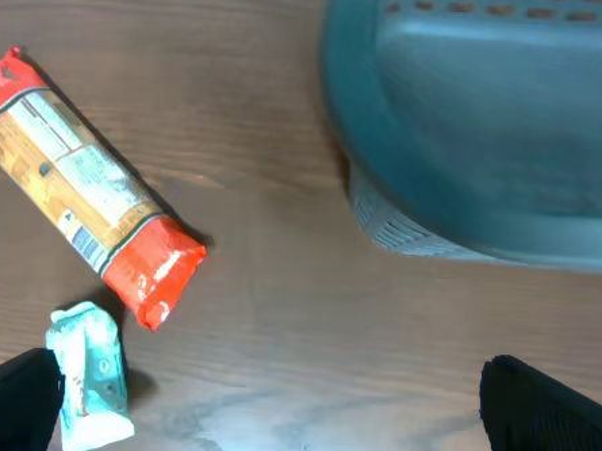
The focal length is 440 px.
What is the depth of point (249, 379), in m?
0.387
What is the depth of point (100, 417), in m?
0.328
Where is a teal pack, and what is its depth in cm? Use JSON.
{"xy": [83, 341], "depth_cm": 35.6}
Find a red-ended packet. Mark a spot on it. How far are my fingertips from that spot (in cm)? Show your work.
Where the fingertips would meet: at (265, 375), depth ≈ 9.5 cm
Red-ended packet: at (134, 245), depth ≈ 37.4 cm
Ahead = object depth − fingertip depth = 37.4 − 9.5 = 27.9 cm
Right of the fingertips ≈ -11.4 cm
Down from the fingertips ≈ -1.2 cm
Straight-line distance = √(ahead² + right² + down²) = √(27.9² + (-11.4)² + (-1.2)²) = 30.2 cm
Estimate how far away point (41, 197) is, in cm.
39.8
